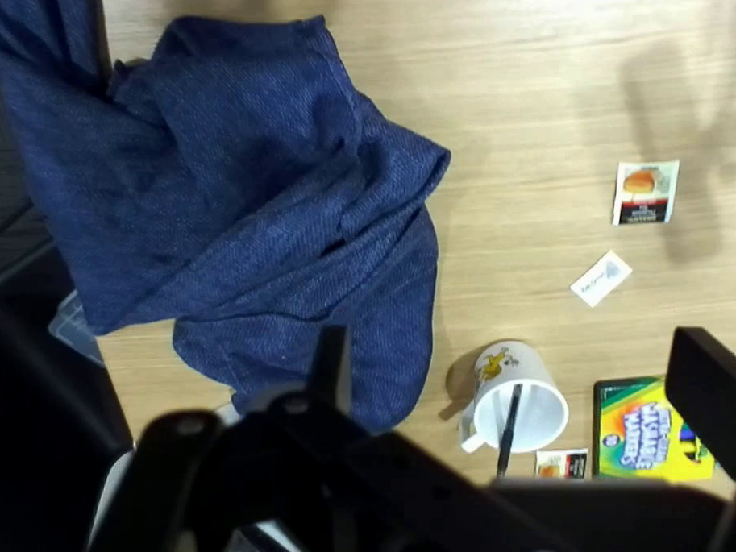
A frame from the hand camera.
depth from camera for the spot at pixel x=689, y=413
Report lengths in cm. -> 14.4 centimeters from the camera.
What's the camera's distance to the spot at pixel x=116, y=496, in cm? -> It's about 9.2 centimeters away.
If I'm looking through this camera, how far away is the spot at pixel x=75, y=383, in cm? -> The depth is 100.3 centimeters.
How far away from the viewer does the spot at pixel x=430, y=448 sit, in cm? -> It's about 73.5 centimeters away.
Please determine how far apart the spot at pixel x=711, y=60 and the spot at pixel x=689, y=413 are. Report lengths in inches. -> I get 18.7 inches.
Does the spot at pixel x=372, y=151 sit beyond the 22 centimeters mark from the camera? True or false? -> True
